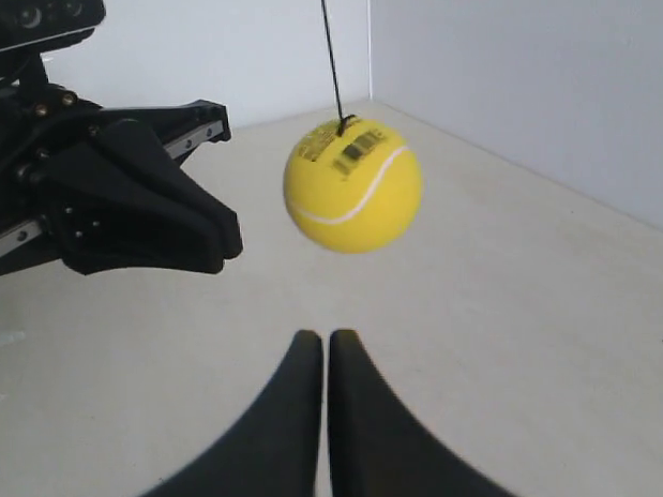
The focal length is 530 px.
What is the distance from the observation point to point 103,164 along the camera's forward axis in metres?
0.207

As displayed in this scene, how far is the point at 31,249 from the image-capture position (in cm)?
21.9

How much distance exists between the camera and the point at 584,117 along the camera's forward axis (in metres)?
0.582

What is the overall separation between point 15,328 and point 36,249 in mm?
309

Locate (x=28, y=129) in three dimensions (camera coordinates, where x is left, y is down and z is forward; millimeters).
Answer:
(120, -48, 210)

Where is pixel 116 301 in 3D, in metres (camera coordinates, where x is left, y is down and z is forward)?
(0.201, 0.049, 0.499)

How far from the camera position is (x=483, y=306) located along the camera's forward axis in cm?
45.5

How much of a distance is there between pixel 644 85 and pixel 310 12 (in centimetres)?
53.5

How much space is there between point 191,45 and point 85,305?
47.1 centimetres

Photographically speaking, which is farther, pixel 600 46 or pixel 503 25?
pixel 503 25

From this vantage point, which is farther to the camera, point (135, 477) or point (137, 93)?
point (137, 93)

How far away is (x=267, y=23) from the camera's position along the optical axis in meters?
0.831

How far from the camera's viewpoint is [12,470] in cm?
34.7

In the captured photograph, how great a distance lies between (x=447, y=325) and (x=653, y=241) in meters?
0.247

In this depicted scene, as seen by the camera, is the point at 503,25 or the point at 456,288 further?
the point at 503,25

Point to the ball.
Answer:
[353,185]

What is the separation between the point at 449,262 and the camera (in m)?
0.517

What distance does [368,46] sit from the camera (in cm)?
93.5
